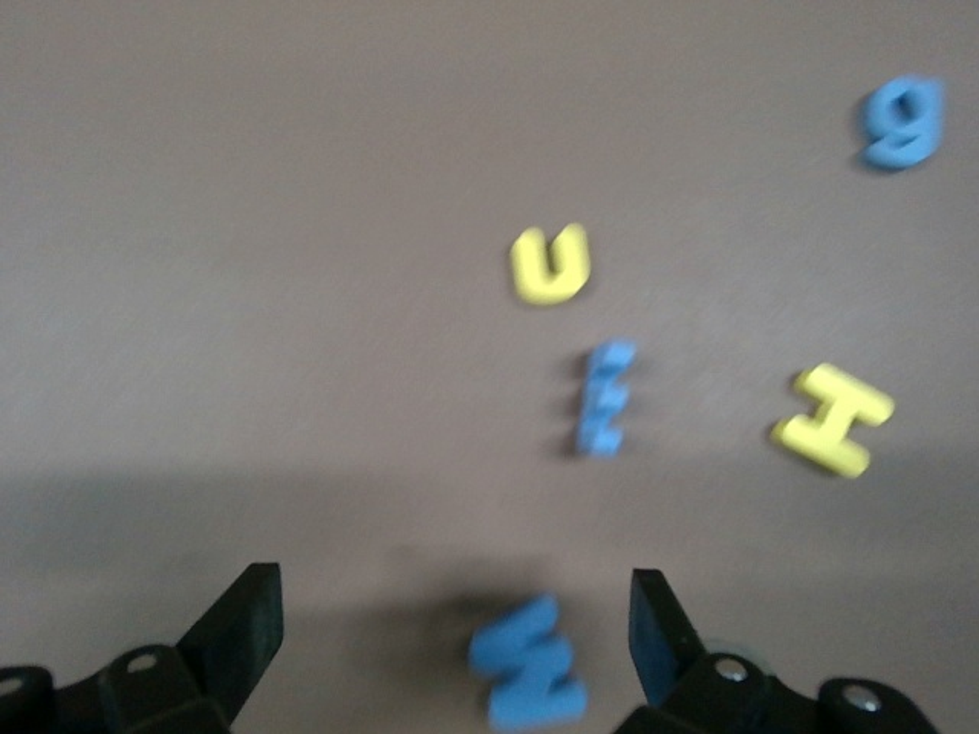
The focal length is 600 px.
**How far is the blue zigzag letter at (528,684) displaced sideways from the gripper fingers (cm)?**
2.1 centimetres right

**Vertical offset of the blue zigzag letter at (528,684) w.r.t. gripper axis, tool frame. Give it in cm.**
4.2 centimetres down

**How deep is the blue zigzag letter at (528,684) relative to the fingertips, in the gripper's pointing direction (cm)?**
2.5 centimetres

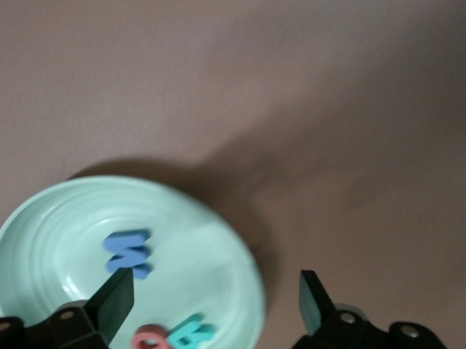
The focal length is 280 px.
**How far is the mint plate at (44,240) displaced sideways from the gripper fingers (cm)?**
13.8 centimetres left

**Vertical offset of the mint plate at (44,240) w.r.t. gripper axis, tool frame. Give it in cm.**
0.9 centimetres up

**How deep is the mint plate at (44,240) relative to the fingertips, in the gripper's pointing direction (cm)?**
5.3 centimetres

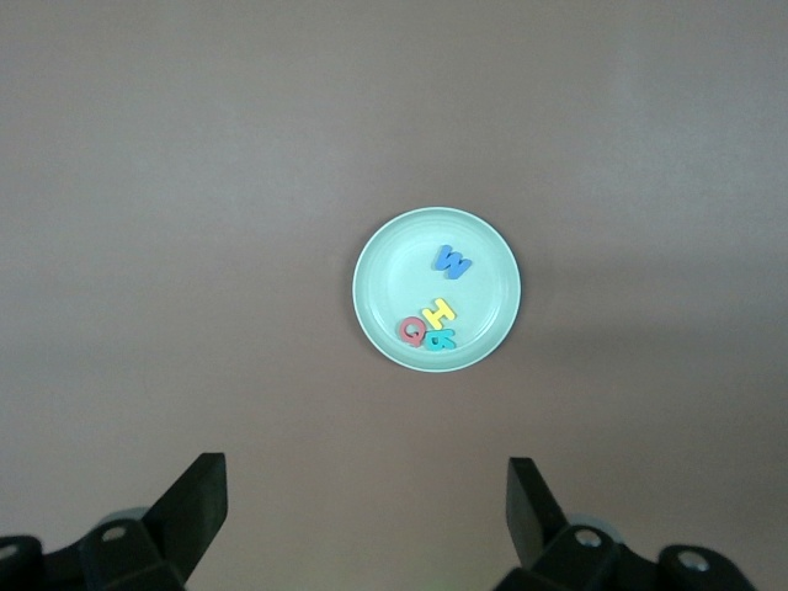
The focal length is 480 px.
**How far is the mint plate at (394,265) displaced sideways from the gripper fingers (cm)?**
0.5 centimetres right

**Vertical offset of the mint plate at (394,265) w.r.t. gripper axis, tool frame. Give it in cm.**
6.8 centimetres up

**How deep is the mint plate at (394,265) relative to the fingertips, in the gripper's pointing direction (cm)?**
43.6 centimetres

